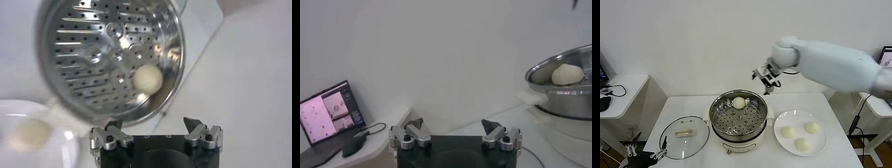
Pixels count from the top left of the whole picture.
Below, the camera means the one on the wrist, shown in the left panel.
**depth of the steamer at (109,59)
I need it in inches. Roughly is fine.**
About 14 in.

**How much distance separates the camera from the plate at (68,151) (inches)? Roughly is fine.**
That's 17 in.

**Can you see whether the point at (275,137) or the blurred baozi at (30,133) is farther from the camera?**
The blurred baozi at (30,133) sits farther back.

